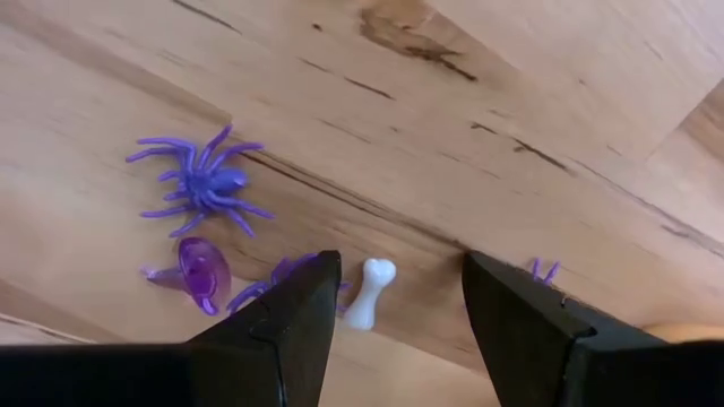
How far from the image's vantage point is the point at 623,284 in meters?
0.118

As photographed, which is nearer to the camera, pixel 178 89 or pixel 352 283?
pixel 178 89

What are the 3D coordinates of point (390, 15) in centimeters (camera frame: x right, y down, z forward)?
(0.5, -4.1, 7.9)

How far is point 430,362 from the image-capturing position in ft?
0.419

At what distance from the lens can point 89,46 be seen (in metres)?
0.078

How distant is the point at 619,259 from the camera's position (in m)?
0.113

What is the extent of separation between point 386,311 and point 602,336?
6.7cm

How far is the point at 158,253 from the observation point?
3.97 inches

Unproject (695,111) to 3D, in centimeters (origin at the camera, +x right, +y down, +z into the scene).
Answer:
(8.4, -2.4, 9.4)

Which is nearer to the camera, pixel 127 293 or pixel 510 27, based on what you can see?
pixel 510 27

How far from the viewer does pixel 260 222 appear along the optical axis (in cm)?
9.9

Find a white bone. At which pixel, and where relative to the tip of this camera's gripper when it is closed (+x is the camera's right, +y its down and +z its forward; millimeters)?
[370, 293], offset (-10, 9, 2)

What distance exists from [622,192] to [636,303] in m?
0.045

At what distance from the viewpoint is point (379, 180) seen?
0.096 m

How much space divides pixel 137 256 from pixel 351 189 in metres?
0.063

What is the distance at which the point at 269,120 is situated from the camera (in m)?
0.087
